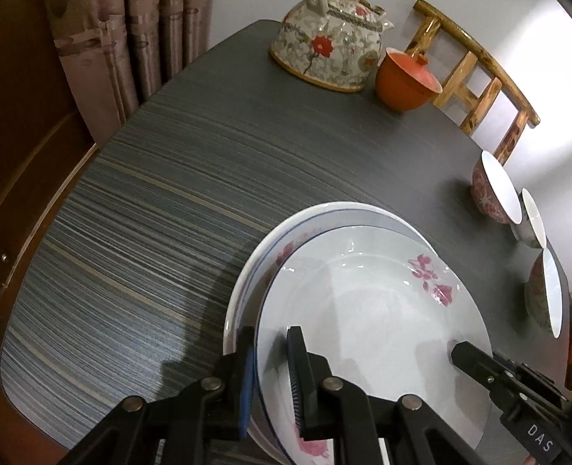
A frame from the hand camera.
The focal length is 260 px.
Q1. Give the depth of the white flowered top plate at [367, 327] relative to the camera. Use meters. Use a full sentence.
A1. The estimated depth of the white flowered top plate at [367, 327] from the camera is 0.153 meters.

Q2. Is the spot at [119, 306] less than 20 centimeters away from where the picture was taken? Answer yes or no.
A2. Yes

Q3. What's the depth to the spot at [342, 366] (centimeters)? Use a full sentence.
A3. In this image, the depth of the spot at [342, 366] is roughly 13.6 centimeters.

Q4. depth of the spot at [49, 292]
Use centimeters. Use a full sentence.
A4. The distance between the lens and the spot at [49, 292] is 11.7 centimeters.

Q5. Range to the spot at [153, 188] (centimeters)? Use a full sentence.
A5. The spot at [153, 188] sits 16.8 centimeters from the camera.

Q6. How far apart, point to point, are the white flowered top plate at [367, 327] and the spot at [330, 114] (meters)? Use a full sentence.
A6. Measured point to point, the white flowered top plate at [367, 327] and the spot at [330, 114] are 0.215 meters apart.

